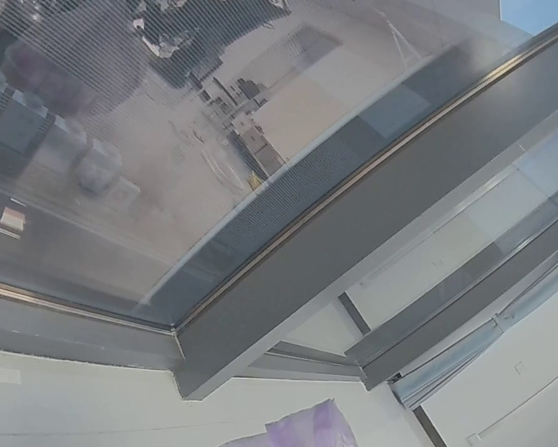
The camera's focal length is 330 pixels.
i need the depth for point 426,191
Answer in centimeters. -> 57.3
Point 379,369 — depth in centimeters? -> 179.7
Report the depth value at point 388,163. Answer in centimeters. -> 64.2
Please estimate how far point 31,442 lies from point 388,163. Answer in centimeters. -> 78.7
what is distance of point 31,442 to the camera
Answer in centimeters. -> 35.7
